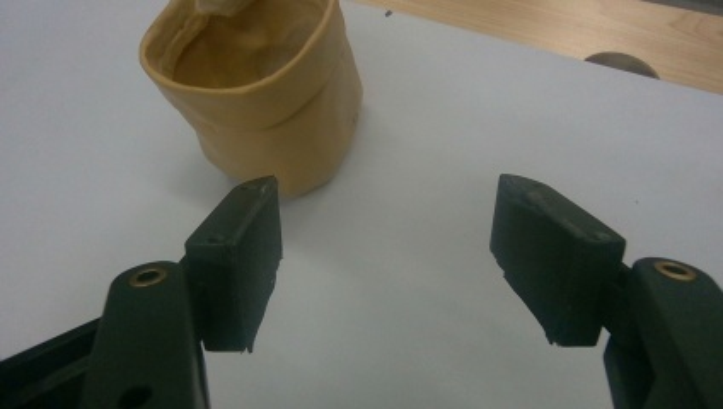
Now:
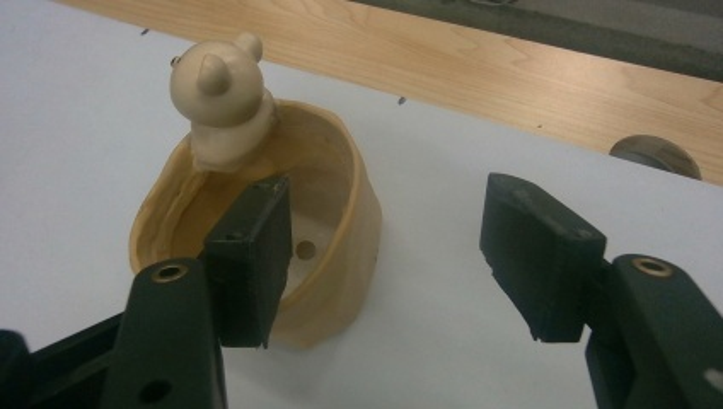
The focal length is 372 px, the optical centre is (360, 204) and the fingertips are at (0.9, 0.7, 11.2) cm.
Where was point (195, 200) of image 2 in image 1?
[195, 43]
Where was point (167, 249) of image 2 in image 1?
[172, 71]
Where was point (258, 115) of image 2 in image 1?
out of view
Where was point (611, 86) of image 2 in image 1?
[584, 11]
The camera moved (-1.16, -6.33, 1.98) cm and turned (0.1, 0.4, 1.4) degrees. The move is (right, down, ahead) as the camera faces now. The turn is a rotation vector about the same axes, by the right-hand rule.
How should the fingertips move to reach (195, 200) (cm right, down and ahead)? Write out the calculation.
Same point in image 1: (195, 43)
Lens distortion: small
Without the rotation = (195, 43) rotated by (-0.1, -0.4, -1.4) degrees = (188, 47)
Parallax in y = 47 - 200 = -153 px
Pixels from centre = 47 - 204 = -157 px
Depth = (focal length × move down - pixels from centre × move ahead) / parallax = (372 × (-6.33) - (-157) × 1.98) / (-153) = (-2354.76 - (-310.86)) / (-153) = -2043.9 / (-153) = 13.4 cm
Right of the camera = (x - centre x) × depth / focal length = (195 - 360) × 13.4 / 372 = -5.9 cm
Down from the camera = (y - centre y) × depth / focal length = (200 - 204) × 13.4 / 372 = -0.1 cm
Offset = (right, down, depth) - fingertips = (-5.9, -0.1, 13.4) - (0.9, 0.7, 11.2) = (-6.8, -0.8, 2.2) cm
Between the fingers? no
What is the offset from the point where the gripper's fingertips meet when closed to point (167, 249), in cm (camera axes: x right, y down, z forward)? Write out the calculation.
Same point in image 1: (172, 71)
Lens distortion: small
Without the rotation = (172, 71) rotated by (-0.1, -0.4, -1.4) degrees = (166, 76)
Parallax in y = 76 - 249 = -173 px
Pixels from centre = 76 - 204 = -128 px
Depth = (focal length × move down - pixels from centre × move ahead) / parallax = (372 × (-6.33) - (-128) × 1.98) / (-173) = (-2354.76 - (-253.44)) / (-173) = -2101.32 / (-173) = 12.1 cm
Right of the camera = (x - centre x) × depth / focal length = (167 - 360) × 12.1 / 372 = -6.3 cm
Down from the camera = (y - centre y) × depth / focal length = (249 - 204) × 12.1 / 372 = 1.5 cm
Offset = (right, down, depth) - fingertips = (-6.3, 1.5, 12.1) - (0.9, 0.7, 11.2) = (-7.2, 0.8, 0.9) cm
Between the fingers? no
